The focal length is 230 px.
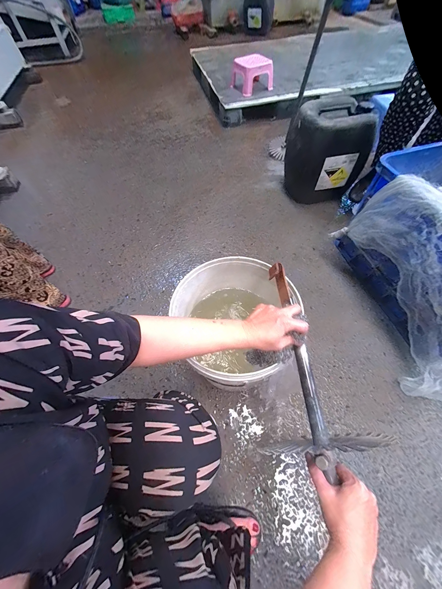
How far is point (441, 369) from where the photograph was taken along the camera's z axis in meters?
0.638

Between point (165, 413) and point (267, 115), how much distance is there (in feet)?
7.264

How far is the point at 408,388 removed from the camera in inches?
27.73

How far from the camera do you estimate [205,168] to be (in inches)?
57.37

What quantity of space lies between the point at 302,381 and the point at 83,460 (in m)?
0.348

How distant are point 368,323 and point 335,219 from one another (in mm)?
591

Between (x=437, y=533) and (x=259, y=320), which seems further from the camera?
(x=437, y=533)

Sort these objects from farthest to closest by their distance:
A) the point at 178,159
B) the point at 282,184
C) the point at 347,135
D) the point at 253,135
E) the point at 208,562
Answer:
1. the point at 253,135
2. the point at 178,159
3. the point at 282,184
4. the point at 347,135
5. the point at 208,562

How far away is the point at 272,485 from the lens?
0.621 m

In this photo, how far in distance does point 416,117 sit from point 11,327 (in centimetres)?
122.5

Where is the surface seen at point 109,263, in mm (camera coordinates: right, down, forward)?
(-520, -143, 1053)

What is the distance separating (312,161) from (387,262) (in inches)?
23.40

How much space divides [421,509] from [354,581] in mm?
551

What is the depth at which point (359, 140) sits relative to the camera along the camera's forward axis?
1001 millimetres

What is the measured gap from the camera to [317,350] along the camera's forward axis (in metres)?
0.806

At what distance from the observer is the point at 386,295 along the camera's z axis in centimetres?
87.4

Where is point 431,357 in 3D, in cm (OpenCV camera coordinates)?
(62.5, 18.7, 67.2)

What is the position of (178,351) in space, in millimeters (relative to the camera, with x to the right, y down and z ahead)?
(-67, 90, 355)

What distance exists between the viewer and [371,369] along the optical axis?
77.4 centimetres

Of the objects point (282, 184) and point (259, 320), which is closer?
point (259, 320)

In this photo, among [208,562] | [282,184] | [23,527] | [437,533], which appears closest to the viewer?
[23,527]

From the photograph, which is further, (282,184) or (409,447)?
(282,184)

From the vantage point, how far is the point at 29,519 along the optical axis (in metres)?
0.144
